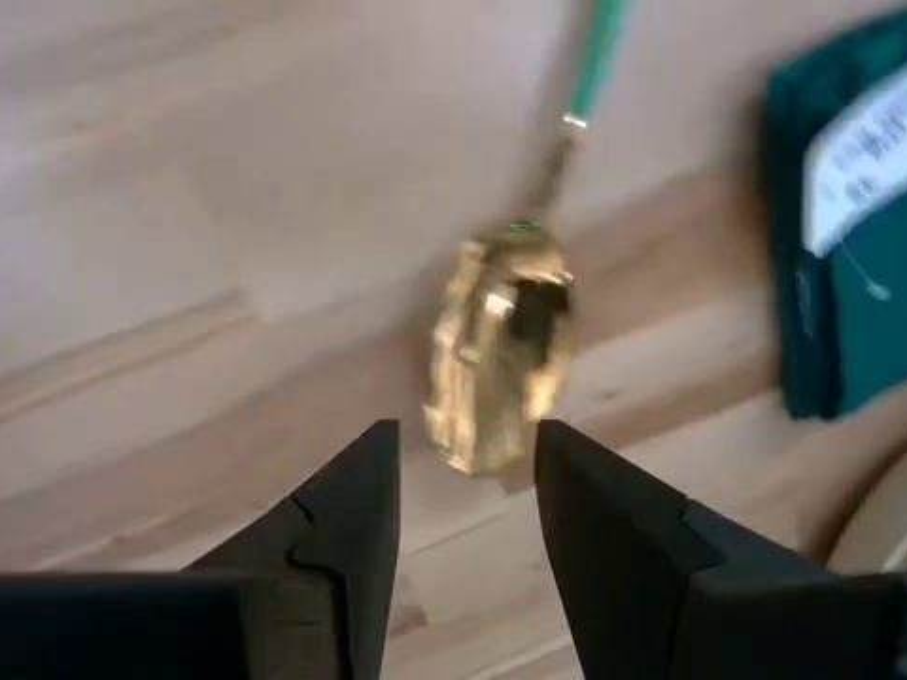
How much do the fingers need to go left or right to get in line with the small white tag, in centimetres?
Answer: right: 11.2 centimetres
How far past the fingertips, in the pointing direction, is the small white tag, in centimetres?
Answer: 7.4 centimetres
